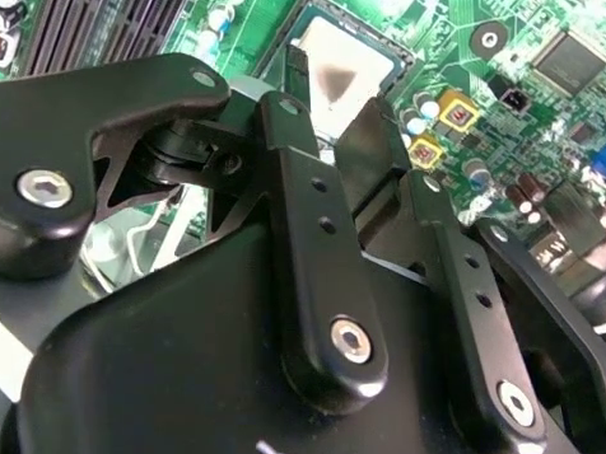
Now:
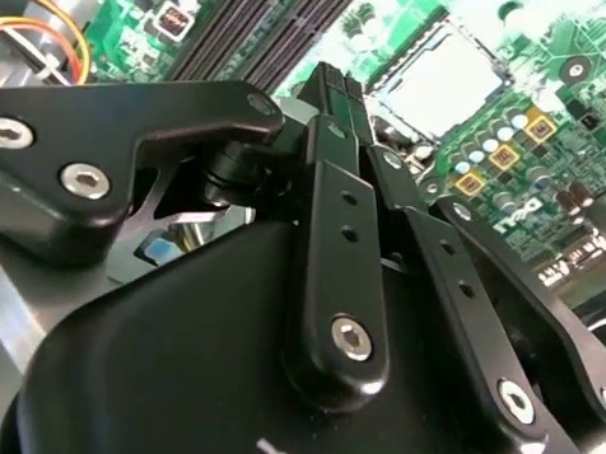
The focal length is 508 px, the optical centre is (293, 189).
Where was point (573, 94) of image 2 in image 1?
[494, 69]
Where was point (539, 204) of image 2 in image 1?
[487, 202]
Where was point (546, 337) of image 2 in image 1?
on the gripper
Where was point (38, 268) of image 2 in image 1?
on the gripper
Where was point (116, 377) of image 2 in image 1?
on the gripper
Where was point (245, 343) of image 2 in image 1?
on the gripper
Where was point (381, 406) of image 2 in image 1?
on the gripper
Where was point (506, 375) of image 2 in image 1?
on the gripper
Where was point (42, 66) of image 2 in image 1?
out of view
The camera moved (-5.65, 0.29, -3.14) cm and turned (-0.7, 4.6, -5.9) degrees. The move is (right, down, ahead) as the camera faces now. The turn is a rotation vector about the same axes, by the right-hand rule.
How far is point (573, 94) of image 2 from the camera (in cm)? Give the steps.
In image 1: (494, 69)
Lens distortion: small
With the camera's turn undone = (494, 69) rotated by (0.7, -4.6, 5.9) degrees = (460, 85)
Parallax in x = 460 - 573 = -113 px
Pixels from centre = 460 - 293 = 167 px
Depth = (focal length × move right - pixels from centre × move ahead) / parallax = (508 × (-5.65) - 167 × (-3.14)) / (-113) = (-2870.2 - (-524.38)) / (-113) = -2345.82 / (-113) = 20.8 cm
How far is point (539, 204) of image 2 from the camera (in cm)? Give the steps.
In image 1: (487, 202)
Lens distortion: small
With the camera's turn undone = (487, 202) rotated by (0.7, -4.6, 5.9) degrees = (440, 213)
Parallax in x = 440 - 539 = -99 px
Pixels from centre = 440 - 293 = 147 px
Depth = (focal length × move right - pixels from centre × move ahead) / parallax = (508 × (-5.65) - 147 × (-3.14)) / (-99) = (-2870.2 - (-461.58)) / (-99) = -2408.62 / (-99) = 24.3 cm
